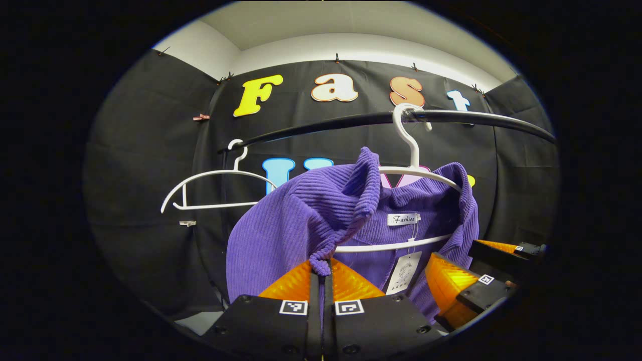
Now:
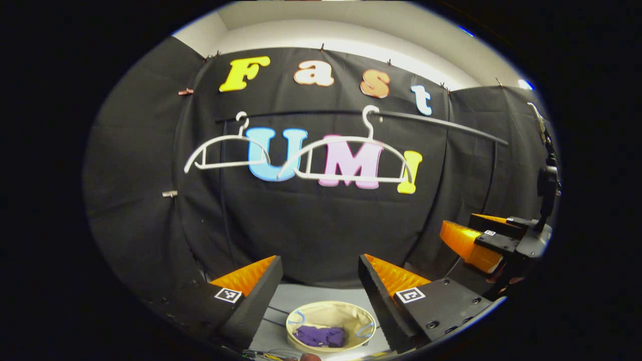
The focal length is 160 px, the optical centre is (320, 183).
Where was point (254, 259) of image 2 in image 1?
hidden
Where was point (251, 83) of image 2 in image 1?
[265, 106]
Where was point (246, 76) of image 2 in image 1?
[259, 98]
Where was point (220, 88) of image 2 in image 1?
[235, 113]
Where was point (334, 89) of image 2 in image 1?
[360, 104]
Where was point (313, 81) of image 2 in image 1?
[333, 97]
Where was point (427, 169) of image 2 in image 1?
[480, 192]
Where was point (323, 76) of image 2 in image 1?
[345, 90]
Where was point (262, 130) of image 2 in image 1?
[280, 161]
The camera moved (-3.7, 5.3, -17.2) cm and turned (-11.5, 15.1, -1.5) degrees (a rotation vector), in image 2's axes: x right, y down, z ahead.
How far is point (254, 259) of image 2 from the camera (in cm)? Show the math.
Same point in image 1: hidden, so can't triangulate
Depth by eye ≈ 88.9 cm
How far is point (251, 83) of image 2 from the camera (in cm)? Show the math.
Same point in image 1: (265, 106)
Lens distortion: too large to triangulate
Depth by eye ≈ 70.1 cm
